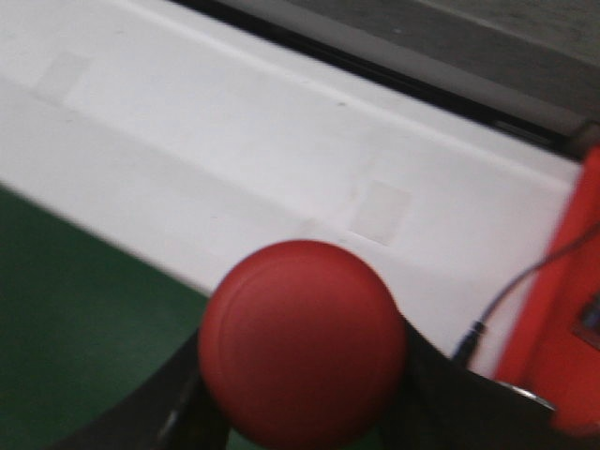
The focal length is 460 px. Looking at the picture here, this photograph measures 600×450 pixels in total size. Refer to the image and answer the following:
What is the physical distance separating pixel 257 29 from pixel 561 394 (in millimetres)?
321

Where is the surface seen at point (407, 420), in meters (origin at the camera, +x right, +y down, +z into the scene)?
(0.018, 0.036, 0.081)

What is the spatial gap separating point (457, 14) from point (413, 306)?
0.167 meters

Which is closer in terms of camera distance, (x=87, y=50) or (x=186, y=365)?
(x=186, y=365)

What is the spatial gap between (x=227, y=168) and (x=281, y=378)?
260 millimetres

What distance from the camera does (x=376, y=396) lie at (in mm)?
79

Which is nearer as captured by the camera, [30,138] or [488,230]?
[488,230]

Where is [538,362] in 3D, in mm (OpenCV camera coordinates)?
(135, 84, 266)

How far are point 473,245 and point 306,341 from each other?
24.0cm

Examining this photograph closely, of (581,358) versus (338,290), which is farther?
(581,358)

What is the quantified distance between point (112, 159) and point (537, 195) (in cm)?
29.4

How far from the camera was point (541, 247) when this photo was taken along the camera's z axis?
291 millimetres

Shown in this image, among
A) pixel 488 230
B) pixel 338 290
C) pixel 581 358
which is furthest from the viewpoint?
pixel 488 230

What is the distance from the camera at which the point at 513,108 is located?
0.304 meters

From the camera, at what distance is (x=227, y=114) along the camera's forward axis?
34.1 centimetres

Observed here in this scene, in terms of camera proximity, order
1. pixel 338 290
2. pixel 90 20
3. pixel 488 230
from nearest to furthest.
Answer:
pixel 338 290 < pixel 488 230 < pixel 90 20

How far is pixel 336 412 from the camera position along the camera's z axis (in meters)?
0.078

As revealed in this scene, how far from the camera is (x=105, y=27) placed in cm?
37.4

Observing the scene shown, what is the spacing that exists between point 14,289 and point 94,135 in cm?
13.8

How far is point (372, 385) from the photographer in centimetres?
7.9

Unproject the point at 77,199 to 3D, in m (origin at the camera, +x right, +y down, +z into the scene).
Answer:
(-0.159, -0.012, 0.326)

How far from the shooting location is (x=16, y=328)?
0.240 metres

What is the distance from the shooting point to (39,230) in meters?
0.253
